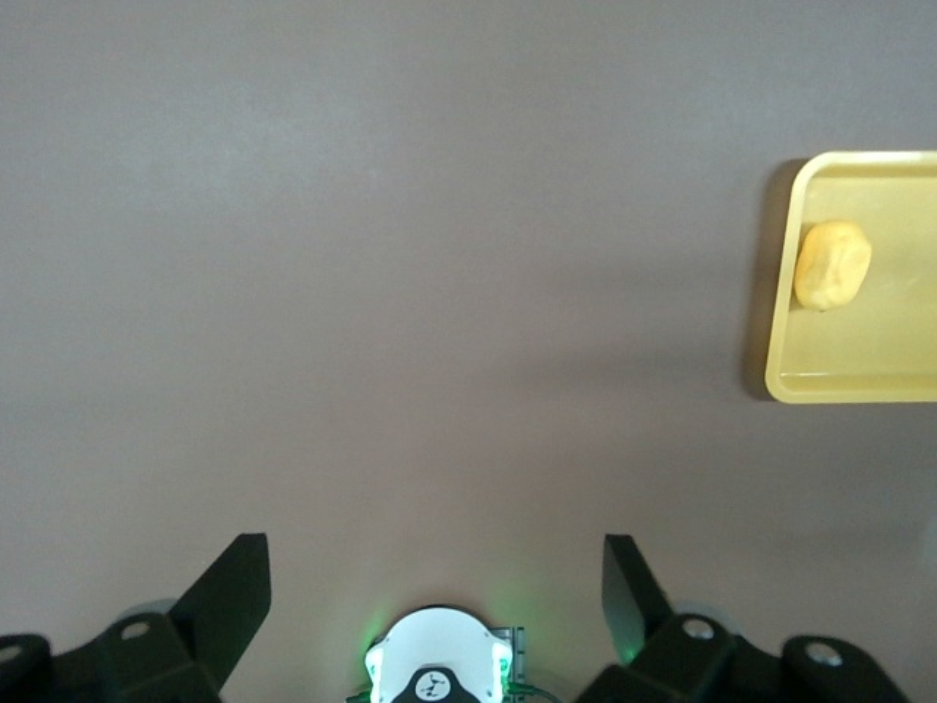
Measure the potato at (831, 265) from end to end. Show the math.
Actual size: about 9.0 cm
Endpoints: (818, 309), (846, 221)
Size in pixels = sqrt((846 - 818)^2 + (309 - 221)^2) = 92 px
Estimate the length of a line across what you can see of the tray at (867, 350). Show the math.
Actual size: about 26.3 cm
Endpoints: (851, 153), (851, 402)
Size in pixels = 402 - 153 = 249 px
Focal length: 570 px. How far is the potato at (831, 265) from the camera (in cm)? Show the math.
Depth = focal length * actual size / size in pixels = 570 * 9.0 / 92 = 55.8 cm
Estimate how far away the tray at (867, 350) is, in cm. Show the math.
Depth = focal length * actual size / size in pixels = 570 * 26.3 / 249 = 60.2 cm
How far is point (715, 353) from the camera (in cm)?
62.8
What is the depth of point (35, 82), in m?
0.553
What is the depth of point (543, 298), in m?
0.611
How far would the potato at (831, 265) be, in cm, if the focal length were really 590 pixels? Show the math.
Depth = focal length * actual size / size in pixels = 590 * 9.0 / 92 = 57.7 cm
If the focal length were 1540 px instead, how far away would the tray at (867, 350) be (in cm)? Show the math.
Depth = focal length * actual size / size in pixels = 1540 * 26.3 / 249 = 162.7 cm
